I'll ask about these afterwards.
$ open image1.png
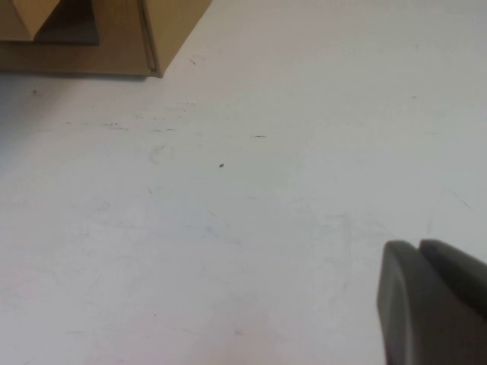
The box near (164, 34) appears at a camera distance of 18.1 inches.
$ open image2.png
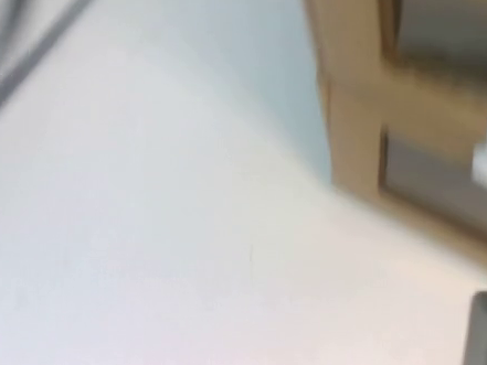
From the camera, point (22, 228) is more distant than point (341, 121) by 6.6 inches.
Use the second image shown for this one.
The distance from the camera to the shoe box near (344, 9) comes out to 14.5 inches.
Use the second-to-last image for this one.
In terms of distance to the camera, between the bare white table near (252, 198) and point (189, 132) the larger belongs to point (189, 132).
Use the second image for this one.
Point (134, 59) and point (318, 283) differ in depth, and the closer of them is point (318, 283).
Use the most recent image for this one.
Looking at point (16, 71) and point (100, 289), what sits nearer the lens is point (100, 289).
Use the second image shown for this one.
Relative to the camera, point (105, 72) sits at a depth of 29.6 inches.
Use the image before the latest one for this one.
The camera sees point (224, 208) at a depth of 12.4 inches.
